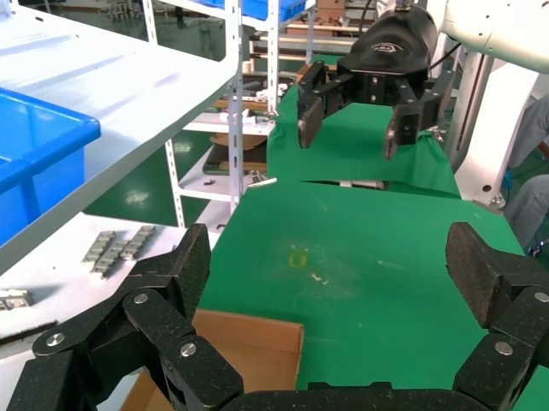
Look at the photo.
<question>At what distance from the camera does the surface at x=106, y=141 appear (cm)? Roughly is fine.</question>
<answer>Maybe 45 centimetres.</answer>
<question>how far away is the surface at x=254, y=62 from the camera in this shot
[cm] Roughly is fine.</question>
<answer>Somewhere near 230 centimetres.</answer>
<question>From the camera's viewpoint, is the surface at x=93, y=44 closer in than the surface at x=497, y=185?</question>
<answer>yes</answer>
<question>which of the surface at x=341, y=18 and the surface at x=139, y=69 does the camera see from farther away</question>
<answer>The farther one is the surface at x=341, y=18.</answer>
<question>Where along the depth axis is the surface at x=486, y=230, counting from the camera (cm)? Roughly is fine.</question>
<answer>80 centimetres.</answer>
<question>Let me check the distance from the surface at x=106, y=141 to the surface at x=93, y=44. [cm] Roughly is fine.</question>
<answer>About 37 centimetres.</answer>
